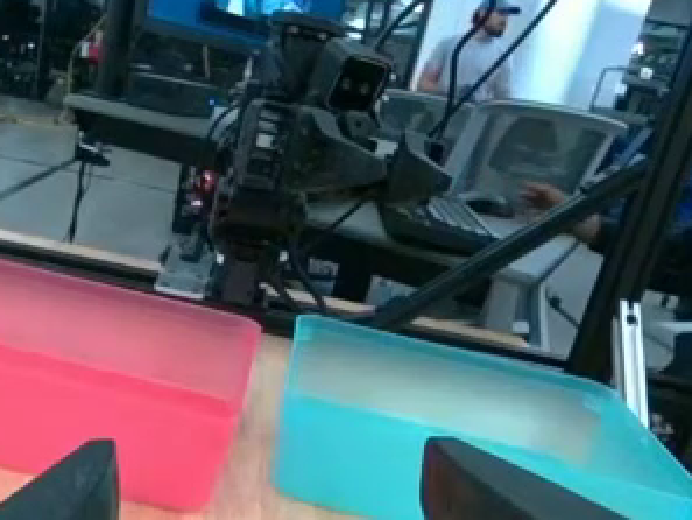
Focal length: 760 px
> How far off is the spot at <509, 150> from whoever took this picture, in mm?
about 1920 millimeters
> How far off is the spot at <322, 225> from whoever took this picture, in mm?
about 1043 millimeters
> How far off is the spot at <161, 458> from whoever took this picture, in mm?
about 403 millimeters
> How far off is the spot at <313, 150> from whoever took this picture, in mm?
about 558 millimeters
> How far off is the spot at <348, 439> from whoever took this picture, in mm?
about 448 millimeters
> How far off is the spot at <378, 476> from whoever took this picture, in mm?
about 456 millimeters
